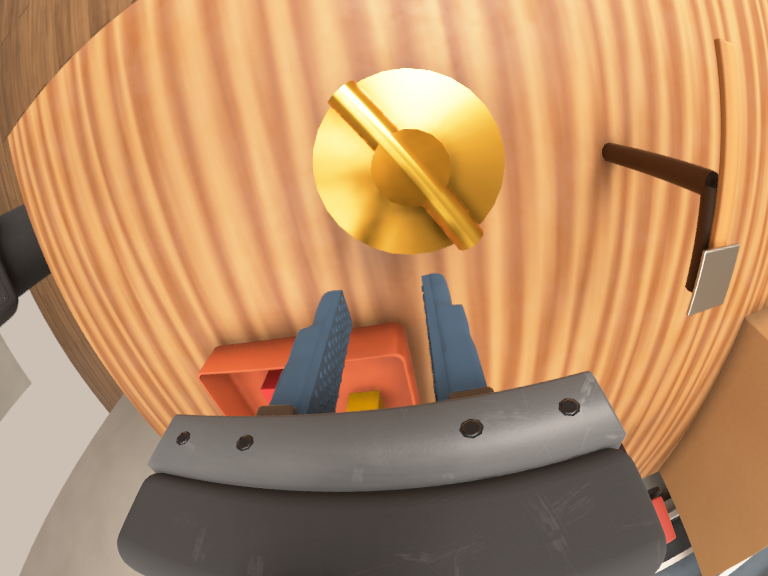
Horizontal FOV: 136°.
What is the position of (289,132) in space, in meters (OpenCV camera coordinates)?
(-0.074, -0.122, 0.226)

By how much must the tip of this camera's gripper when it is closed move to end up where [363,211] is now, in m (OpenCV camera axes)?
(-0.011, -0.044, 0.005)

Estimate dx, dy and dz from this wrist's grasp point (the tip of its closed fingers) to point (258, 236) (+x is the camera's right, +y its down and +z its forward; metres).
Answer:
(-0.112, -0.051, 0.115)

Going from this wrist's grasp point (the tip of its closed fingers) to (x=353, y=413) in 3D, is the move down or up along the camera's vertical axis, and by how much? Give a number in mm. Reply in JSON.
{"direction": "down", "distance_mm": 22}

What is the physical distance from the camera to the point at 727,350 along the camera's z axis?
32.5 centimetres

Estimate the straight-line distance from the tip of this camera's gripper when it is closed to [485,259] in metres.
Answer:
0.151

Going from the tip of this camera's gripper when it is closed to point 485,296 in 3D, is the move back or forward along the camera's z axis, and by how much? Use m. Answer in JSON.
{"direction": "forward", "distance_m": 0.136}

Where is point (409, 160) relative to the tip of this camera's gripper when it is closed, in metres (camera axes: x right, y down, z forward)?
(0.011, -0.062, -0.020)

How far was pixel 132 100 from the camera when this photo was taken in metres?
0.203

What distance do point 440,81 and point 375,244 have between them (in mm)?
90

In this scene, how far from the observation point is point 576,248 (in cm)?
26.3

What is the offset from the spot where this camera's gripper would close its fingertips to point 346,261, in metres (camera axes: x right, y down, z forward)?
(-0.033, -0.029, 0.125)

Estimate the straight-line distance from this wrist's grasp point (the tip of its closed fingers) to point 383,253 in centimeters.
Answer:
12.5

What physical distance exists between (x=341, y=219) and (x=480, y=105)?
0.297ft

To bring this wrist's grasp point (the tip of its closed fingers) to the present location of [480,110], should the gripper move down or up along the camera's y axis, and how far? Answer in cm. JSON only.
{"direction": "up", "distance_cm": 9.0}

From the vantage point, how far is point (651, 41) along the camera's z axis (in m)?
0.158

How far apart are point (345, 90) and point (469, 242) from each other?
0.091 metres

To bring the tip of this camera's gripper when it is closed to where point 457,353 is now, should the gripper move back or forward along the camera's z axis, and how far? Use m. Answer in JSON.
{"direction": "back", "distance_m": 0.059}

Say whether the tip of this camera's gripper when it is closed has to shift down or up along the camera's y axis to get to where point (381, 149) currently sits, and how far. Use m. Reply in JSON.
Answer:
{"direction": "up", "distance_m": 0.066}

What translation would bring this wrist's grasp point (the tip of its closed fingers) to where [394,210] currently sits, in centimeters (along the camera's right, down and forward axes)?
(0.5, -4.4, 0.4)
